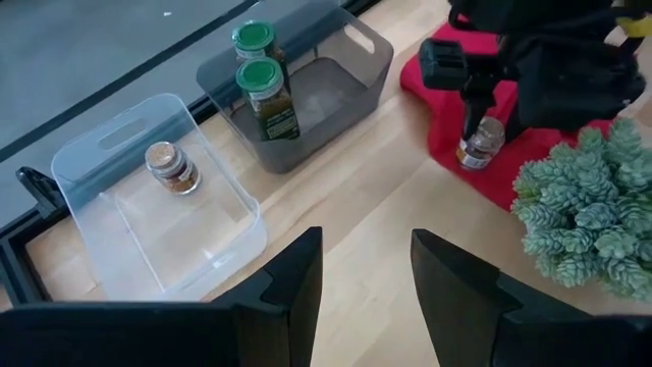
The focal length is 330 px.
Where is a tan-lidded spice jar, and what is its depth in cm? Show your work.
Location: (173, 168)
Edges: (150, 145), (193, 189)
Apparent span = √((193 - 150)² + (189 - 145)²) = 62 px
Actual span ≈ 6.7 cm
Distance from the camera = focal length × actual span / apparent span = 330 × 6.7 / 62 = 35.7 cm
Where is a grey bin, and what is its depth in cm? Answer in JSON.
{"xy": [338, 54], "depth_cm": 46.8}
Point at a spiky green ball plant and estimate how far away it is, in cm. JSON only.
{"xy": [583, 204], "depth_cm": 25.7}
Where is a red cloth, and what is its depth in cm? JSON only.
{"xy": [490, 179], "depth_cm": 38.4}
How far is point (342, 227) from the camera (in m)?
0.370
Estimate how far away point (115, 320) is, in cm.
3.5
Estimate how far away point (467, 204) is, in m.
0.377
